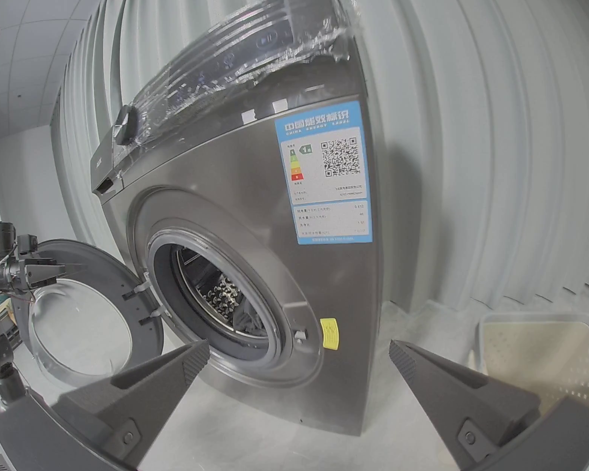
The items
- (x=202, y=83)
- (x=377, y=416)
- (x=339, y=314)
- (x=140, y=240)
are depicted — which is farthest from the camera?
(x=377, y=416)

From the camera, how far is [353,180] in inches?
5.64

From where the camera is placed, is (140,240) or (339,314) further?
(140,240)

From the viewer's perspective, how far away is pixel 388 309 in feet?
2.719

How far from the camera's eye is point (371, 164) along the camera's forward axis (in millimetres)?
136

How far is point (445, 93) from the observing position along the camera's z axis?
46.1cm

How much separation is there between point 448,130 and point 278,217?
0.720 metres

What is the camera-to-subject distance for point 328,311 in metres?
0.204

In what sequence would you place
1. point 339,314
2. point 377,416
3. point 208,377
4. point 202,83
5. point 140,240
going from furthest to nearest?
point 208,377 > point 377,416 > point 140,240 > point 339,314 > point 202,83

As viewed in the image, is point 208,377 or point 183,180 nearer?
point 183,180

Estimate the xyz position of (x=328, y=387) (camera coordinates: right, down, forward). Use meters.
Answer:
(0.059, 0.260, 0.276)

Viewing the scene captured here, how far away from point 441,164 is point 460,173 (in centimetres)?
7.8

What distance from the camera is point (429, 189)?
1.872ft

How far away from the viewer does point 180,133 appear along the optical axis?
0.179 metres

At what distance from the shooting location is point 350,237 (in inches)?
6.38

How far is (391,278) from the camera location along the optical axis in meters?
0.787

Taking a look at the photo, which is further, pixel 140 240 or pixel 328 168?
pixel 140 240

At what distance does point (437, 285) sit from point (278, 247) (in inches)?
33.70

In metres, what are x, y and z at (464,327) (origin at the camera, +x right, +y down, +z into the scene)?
(0.707, 0.375, 0.590)

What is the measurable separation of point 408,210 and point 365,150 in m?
0.614

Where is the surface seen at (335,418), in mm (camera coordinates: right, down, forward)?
(93, 414, 329)

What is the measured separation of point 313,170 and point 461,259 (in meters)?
0.826

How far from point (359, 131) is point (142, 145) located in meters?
0.264
